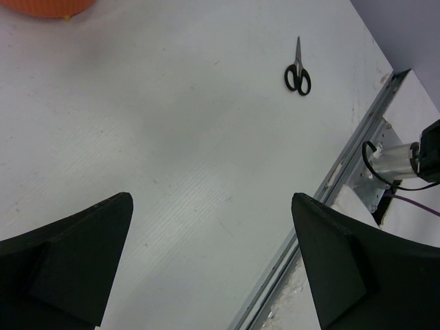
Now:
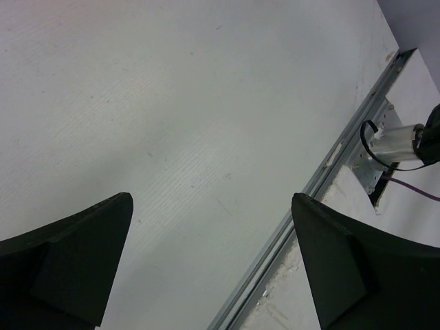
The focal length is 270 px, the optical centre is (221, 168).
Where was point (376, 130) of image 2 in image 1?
[375, 150]
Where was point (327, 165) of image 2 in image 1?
[328, 185]
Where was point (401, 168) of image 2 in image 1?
[405, 186]
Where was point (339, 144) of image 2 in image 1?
[339, 164]
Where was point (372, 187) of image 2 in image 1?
[375, 205]
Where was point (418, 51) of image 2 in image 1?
[412, 71]
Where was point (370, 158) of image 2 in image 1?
[371, 177]
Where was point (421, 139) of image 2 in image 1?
[420, 158]
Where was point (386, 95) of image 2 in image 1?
[383, 115]
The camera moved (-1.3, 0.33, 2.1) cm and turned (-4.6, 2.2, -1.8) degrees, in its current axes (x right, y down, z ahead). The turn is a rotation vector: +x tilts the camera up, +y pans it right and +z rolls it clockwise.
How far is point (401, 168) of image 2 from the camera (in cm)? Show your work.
Match in image 1: (405, 186)
Lens distortion: small
Without the rotation = (405, 186) rotated by (4.6, -2.2, 1.8) degrees = (389, 170)
Parallax in x = 389 − 401 = -12 px
Pixels from centre = 389 − 221 = 168 px
Depth = (focal length × move right − pixels from centre × move ahead) ÷ parallax = (270 × (-1.3) − 168 × 2.1) ÷ (-12) = (-351 − 352.8) ÷ (-12) = -703.8 ÷ (-12) = 58.6 cm
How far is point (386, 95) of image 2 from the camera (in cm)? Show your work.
Match in image 1: (383, 115)
Lens distortion: small
Without the rotation = (383, 115) rotated by (4.6, -2.2, 1.8) degrees = (374, 99)
Parallax in x = 374 − 386 = -12 px
Pixels from centre = 374 − 221 = 153 px
Depth = (focal length × move right − pixels from centre × move ahead) ÷ parallax = (270 × (-1.3) − 153 × 2.1) ÷ (-12) = (-351 − 321.3) ÷ (-12) = -672.3 ÷ (-12) = 56.0 cm
